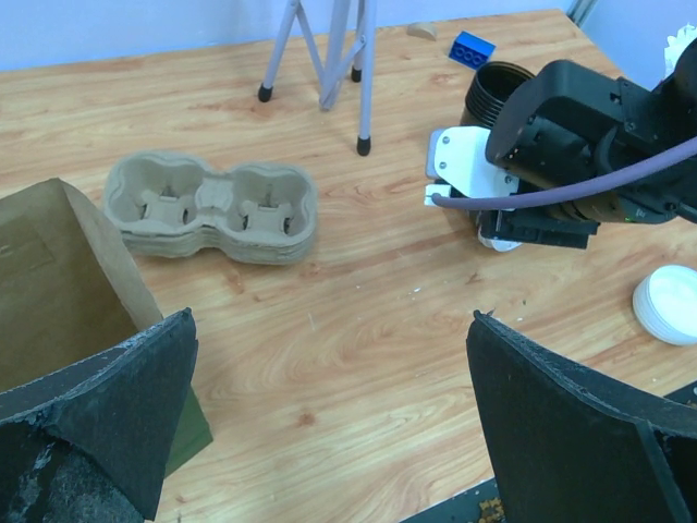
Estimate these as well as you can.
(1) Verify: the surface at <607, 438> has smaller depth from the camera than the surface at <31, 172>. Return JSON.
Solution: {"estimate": true}
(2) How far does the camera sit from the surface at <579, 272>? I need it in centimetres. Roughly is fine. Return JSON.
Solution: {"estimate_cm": 61}
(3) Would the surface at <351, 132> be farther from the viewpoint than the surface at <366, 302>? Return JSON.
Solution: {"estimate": true}
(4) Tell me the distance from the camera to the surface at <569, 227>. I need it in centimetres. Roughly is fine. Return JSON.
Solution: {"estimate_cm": 40}
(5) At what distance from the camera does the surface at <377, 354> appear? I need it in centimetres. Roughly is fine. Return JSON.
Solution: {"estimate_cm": 51}
